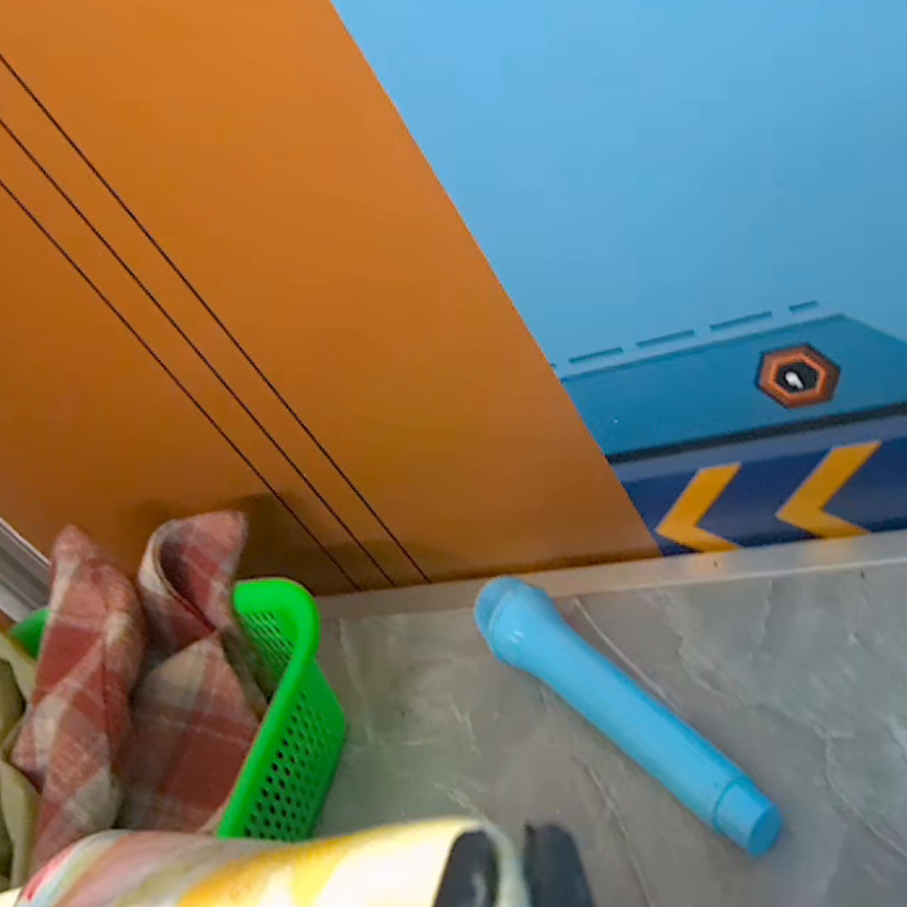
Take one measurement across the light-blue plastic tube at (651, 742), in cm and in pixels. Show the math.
True size ≈ 22.4 cm
Opposite edges: (482, 590), (768, 848)
Size in pixels = √((768 − 482)² + (848 − 590)²) = 385 px
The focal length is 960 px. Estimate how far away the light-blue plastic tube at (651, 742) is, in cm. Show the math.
Depth = focal length × true size / size in pixels = 960 × 22.4 / 385 = 55.9 cm
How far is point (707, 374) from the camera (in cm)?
54.6
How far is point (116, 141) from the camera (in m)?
0.55
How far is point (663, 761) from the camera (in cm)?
49.6
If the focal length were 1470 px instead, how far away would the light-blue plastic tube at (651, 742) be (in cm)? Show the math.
Depth = focal length × true size / size in pixels = 1470 × 22.4 / 385 = 85.5 cm
